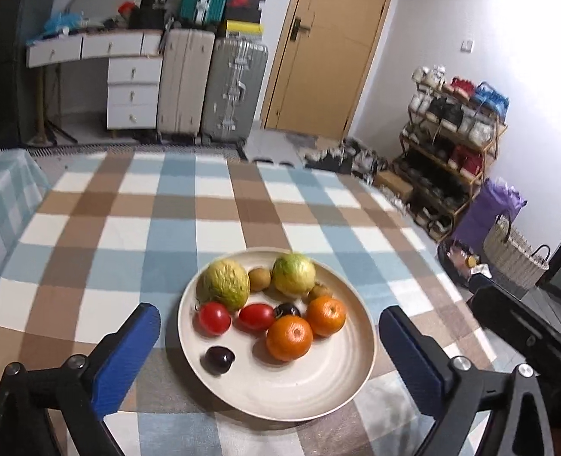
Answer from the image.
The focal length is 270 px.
Of the spot at pixel <361, 235> and the spot at pixel <491, 196>, the lower depth value goes to the spot at pixel <361, 235>.
Measured from the camera, the spot at pixel <314, 79> is 251 cm away.
Of the spot at pixel <309, 37> and the spot at pixel <316, 294>, the lower depth value goes to the spot at pixel <316, 294>.
In this photo, of the spot at pixel <126, 423> and the spot at pixel <347, 111>, the one closer to the camera is the spot at pixel <126, 423>.
The estimated distance from the spot at pixel <361, 235> to the spot at pixel <314, 79> is 260 cm.
The spot at pixel <491, 196> and the spot at pixel <347, 111> sit about 216 cm from each other.
distance from the spot at pixel <316, 294> to the spot at pixel <309, 37> is roughly 275 cm
